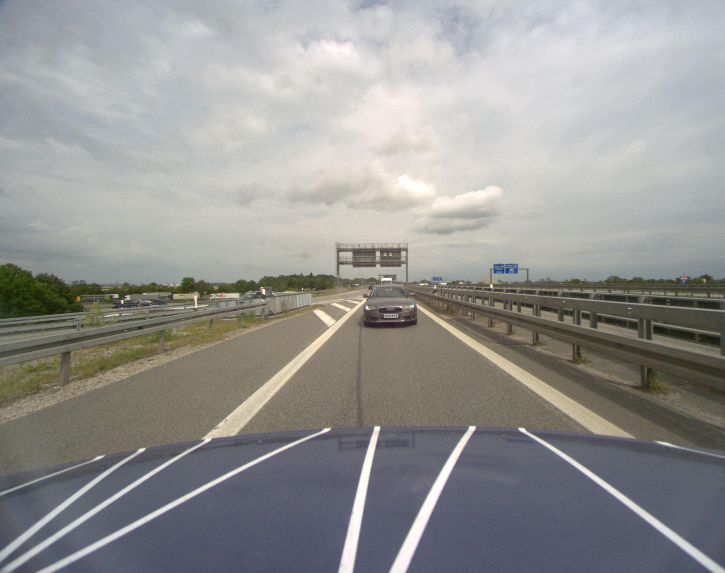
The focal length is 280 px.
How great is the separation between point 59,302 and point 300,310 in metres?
101

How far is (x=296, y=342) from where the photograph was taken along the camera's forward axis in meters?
8.17

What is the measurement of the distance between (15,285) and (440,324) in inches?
4080

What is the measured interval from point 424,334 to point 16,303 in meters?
106

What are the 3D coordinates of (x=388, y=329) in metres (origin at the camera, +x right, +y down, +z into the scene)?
(0.94, 1.48, 9.73)

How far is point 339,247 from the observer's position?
207 ft

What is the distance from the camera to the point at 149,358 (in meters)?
6.84

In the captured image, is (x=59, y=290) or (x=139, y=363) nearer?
(x=139, y=363)

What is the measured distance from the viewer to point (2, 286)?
232ft

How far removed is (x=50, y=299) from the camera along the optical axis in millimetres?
75698

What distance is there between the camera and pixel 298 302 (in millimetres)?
17545

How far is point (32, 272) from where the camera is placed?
73585mm

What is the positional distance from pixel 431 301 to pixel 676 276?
54.7 m

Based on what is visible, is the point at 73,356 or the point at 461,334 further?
the point at 461,334

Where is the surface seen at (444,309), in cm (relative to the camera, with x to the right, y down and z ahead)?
(470, 131, 1589)

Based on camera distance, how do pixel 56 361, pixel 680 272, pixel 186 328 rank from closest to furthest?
pixel 56 361, pixel 186 328, pixel 680 272

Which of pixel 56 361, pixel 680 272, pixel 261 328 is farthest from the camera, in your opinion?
pixel 680 272

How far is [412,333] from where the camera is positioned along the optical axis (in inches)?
358

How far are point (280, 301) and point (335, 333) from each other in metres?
6.12

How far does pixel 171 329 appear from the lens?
7.19m

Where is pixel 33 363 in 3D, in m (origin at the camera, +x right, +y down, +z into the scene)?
(-4.78, 1.12, 4.39)

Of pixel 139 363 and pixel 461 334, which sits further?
pixel 461 334

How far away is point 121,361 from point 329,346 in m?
4.86
